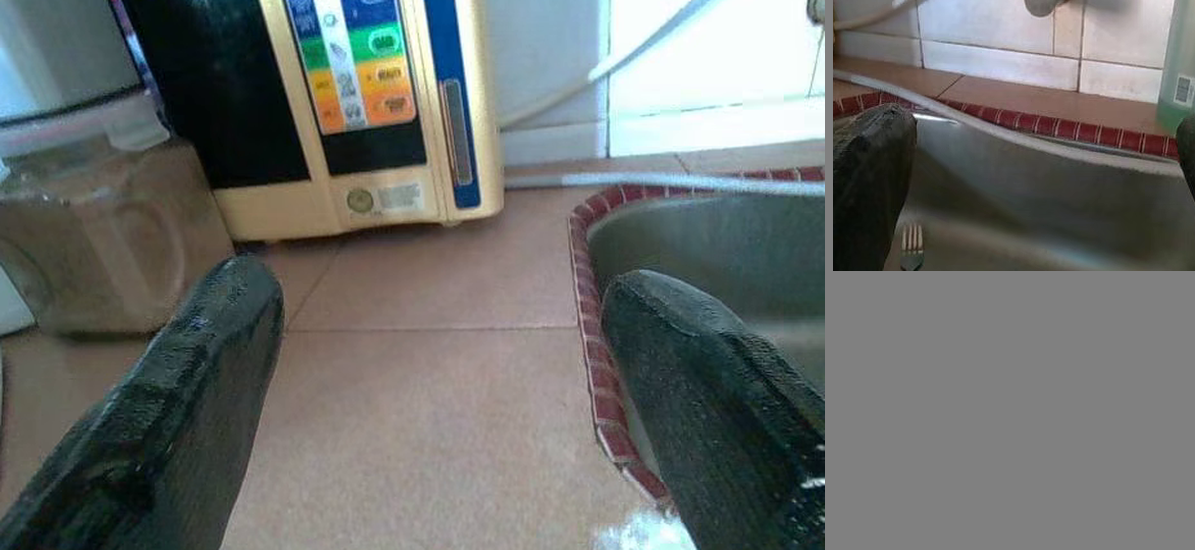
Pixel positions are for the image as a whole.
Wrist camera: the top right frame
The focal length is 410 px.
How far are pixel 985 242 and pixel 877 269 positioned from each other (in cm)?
38.3

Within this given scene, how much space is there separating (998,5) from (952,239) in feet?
0.861

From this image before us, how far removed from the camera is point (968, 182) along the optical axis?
0.431 meters

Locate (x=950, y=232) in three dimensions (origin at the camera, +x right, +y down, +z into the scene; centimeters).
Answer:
(-7.1, 10.6, 46.6)

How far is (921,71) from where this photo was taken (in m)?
0.491

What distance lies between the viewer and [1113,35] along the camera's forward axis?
0.406 metres

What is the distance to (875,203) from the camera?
76 millimetres

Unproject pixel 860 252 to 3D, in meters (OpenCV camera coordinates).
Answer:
(-0.026, 0.019, 0.070)

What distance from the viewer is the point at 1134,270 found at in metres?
0.399

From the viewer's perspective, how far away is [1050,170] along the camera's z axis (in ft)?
1.263

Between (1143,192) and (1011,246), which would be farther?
(1011,246)

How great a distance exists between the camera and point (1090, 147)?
37.5cm

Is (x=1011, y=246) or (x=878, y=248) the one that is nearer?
(x=878, y=248)

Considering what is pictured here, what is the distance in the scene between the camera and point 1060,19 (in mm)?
415

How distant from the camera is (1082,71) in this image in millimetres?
435

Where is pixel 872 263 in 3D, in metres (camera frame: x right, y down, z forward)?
(-0.026, 0.023, 0.076)

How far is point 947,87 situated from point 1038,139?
138 millimetres

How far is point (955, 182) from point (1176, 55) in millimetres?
252

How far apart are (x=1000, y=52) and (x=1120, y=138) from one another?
0.170 m

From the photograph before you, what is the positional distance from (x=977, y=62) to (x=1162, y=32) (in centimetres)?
20.6

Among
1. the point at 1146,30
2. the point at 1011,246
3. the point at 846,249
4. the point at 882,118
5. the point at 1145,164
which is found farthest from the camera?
the point at 1011,246

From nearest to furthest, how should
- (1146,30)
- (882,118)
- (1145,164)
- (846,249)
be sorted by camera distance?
1. (846,249)
2. (882,118)
3. (1145,164)
4. (1146,30)

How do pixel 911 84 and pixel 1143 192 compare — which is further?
pixel 911 84
